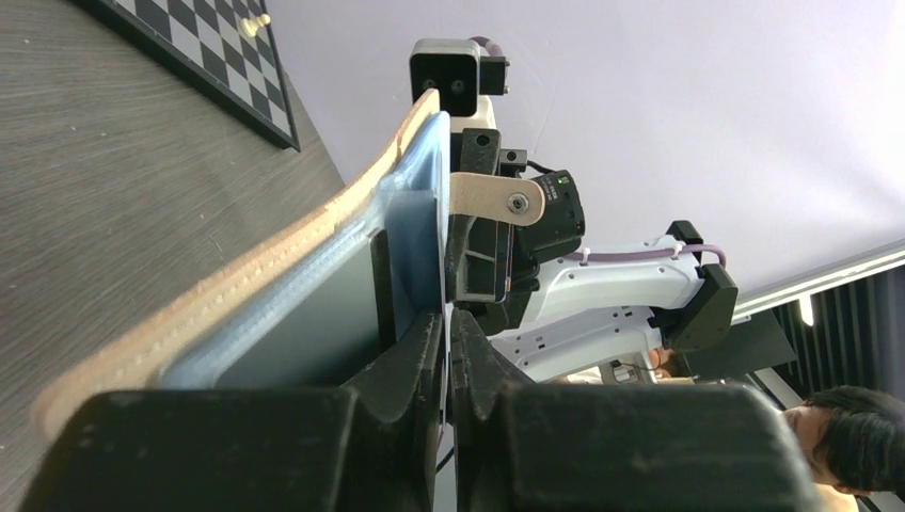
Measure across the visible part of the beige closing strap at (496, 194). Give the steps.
Physical span ≈ 1.9 cm
Edge pixels: (494, 220), (499, 178)
Apparent span = √((499 − 494)² + (220 − 178)²) = 42 px
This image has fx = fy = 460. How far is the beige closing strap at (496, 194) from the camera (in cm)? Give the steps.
Depth = focal length × physical span / apparent span = 460 × 1.9 / 42 = 20.8 cm
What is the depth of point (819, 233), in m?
0.829
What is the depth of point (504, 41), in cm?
70.0
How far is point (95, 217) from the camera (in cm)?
29.1
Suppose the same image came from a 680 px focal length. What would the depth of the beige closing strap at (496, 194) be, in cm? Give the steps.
Depth = focal length × physical span / apparent span = 680 × 1.9 / 42 = 30.8 cm
